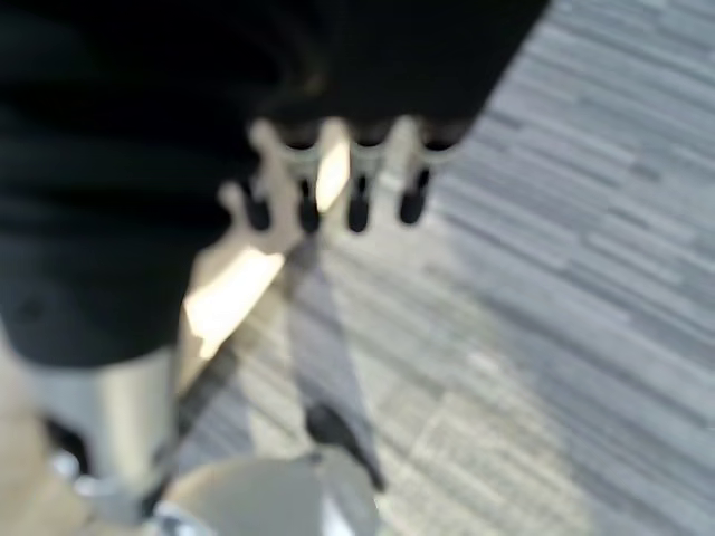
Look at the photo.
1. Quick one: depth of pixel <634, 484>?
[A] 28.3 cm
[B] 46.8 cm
B
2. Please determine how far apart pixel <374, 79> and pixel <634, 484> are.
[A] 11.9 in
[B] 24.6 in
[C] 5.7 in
B
